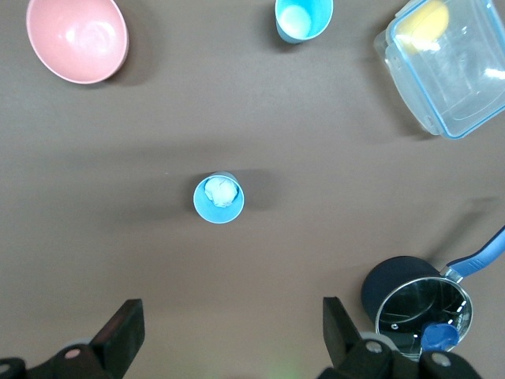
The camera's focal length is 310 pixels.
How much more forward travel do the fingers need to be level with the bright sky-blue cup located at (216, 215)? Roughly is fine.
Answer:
35 cm
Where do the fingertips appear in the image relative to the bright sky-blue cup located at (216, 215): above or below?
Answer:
below
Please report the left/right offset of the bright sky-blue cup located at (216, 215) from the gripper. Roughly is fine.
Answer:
left 5 cm
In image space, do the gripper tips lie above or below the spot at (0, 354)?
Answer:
above
